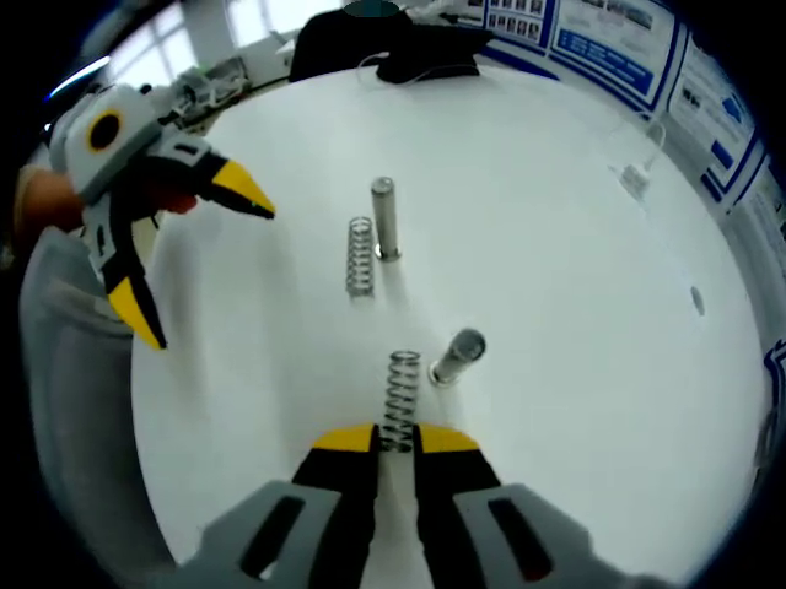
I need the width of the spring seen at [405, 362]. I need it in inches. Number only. 0.6
